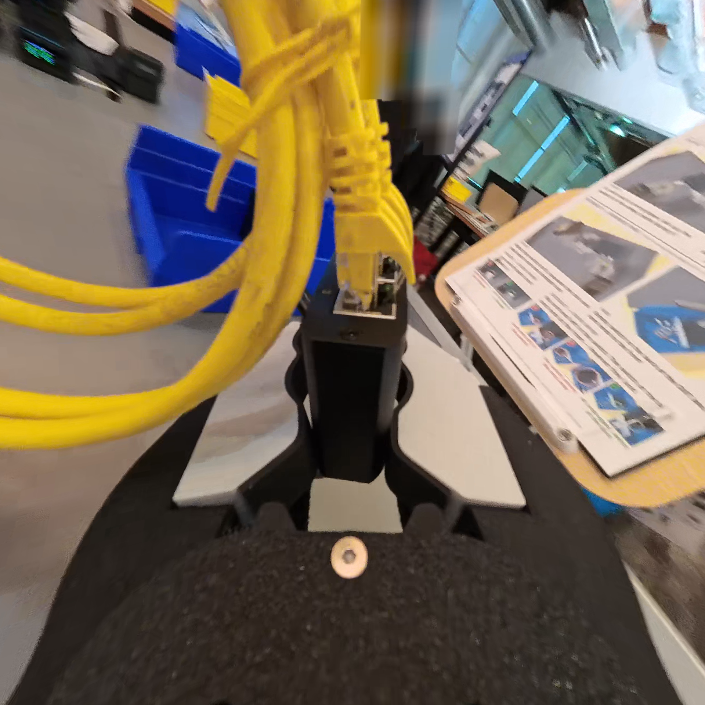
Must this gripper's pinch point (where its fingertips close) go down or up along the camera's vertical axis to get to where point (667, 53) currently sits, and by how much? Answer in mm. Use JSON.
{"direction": "up", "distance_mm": 3322}

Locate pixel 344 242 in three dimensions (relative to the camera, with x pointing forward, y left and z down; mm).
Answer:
(64, 2, -24)

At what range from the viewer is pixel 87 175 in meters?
0.389

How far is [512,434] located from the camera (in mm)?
76

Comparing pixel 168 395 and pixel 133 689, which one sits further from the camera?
pixel 168 395

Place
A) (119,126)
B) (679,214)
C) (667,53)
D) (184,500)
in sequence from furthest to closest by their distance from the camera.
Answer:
1. (667,53)
2. (119,126)
3. (679,214)
4. (184,500)

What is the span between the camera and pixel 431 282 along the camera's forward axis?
3.026 meters

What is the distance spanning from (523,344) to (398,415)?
0.321 m

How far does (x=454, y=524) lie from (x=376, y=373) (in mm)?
37

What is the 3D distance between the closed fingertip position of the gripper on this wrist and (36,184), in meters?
0.443

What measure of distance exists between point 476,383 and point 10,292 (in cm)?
36.0

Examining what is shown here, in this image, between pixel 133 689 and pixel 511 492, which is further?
pixel 511 492

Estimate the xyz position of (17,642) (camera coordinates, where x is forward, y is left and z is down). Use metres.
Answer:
(0.140, 0.159, 0.138)

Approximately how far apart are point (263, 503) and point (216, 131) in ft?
3.205

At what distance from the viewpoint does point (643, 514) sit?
166.5cm

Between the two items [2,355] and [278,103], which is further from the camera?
[2,355]

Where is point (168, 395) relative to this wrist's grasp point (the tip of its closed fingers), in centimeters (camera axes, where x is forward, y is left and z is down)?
(-7.8, 4.0, 2.0)

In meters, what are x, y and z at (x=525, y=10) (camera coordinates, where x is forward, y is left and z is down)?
(3.994, -2.343, -4.624)

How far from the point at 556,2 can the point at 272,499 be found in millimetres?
7134

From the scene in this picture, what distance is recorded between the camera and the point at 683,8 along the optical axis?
2692mm

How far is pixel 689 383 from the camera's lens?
27.2 cm

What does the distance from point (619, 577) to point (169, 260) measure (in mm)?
320

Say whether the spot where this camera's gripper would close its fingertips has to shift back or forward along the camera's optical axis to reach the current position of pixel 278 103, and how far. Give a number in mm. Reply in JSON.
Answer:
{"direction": "back", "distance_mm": 94}

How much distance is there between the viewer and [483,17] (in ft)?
14.862

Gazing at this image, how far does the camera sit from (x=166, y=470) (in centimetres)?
6.6

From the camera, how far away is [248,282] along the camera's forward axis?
5.7 centimetres

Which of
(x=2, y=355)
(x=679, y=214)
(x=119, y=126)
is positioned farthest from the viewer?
(x=119, y=126)
